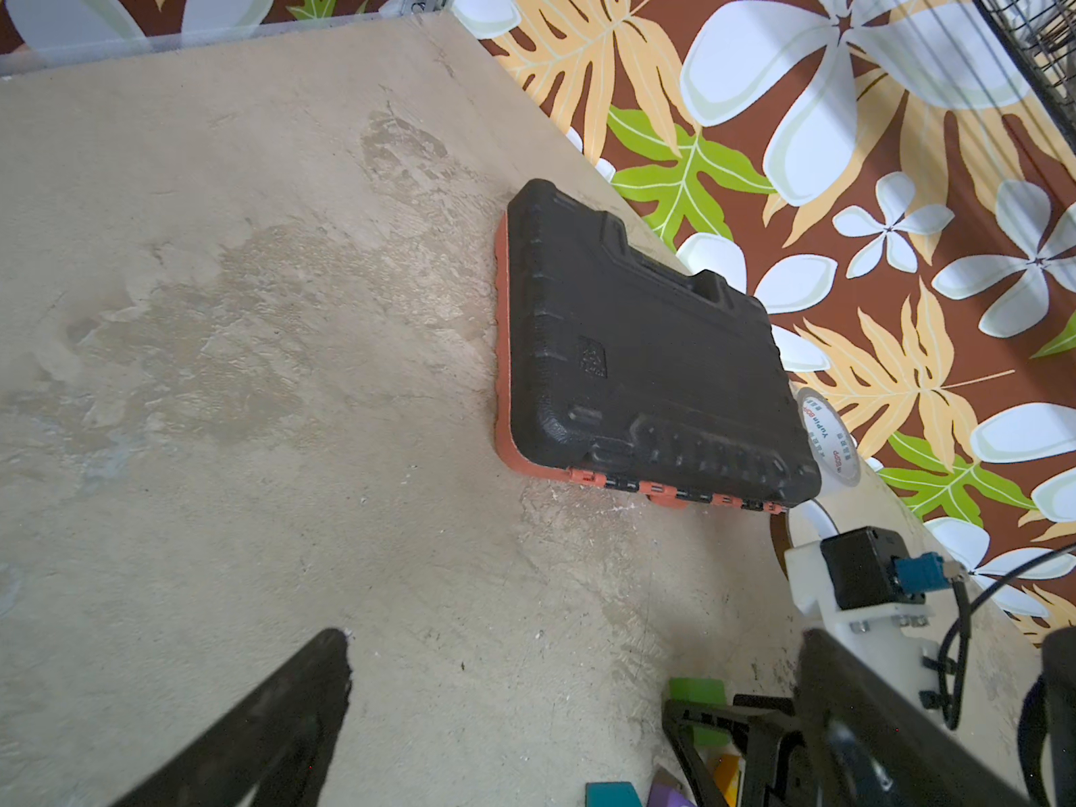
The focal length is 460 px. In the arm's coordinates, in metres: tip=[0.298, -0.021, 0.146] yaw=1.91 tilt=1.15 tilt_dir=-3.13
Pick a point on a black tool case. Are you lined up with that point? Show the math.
Black tool case: pixel (645, 395)
Going straight down, the gripper lands at: (375, 695)
Gap right in the image ≈ 0.108 m
Gap up in the image ≈ 0.144 m
Image right, in the arm's axes = (cos(yaw), sin(yaw)) = (cos(1.91), sin(1.91)) = (-0.333, 0.943)
Image up, in the arm's axes = (-sin(yaw), cos(yaw)) = (-0.943, -0.333)
Move = gap right × image right + gap up × image up = 0.108 × (-0.333, 0.943) + 0.144 × (-0.943, -0.333) = (-0.172, 0.054) m
Target = tip + move = (0.298, -0.021) + (-0.172, 0.054) = (0.126, 0.033) m
Length of the move = √((-0.172)² + 0.054²) = 0.180 m
Lined up (within 0.02 m)? 0.180 ≥ 0.02, so no
